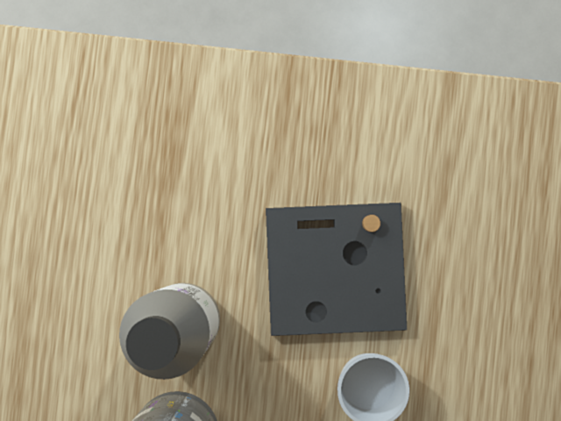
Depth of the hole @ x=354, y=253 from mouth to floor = 0.4 inches
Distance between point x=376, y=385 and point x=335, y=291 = 3.0 inches
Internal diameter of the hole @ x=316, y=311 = 0.6 inches
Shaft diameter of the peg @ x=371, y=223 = 0.5 inches
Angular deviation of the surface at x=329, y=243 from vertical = 90 degrees
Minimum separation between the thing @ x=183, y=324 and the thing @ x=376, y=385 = 3.7 inches
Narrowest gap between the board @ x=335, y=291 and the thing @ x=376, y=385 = 0.6 inches
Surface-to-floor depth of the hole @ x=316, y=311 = 0.2 inches
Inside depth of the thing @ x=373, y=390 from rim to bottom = 1.2 inches
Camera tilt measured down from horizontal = 87 degrees
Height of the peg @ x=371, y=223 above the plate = 0.4 inches
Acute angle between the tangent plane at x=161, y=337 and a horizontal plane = 0 degrees
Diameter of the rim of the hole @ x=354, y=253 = 0.7 inches
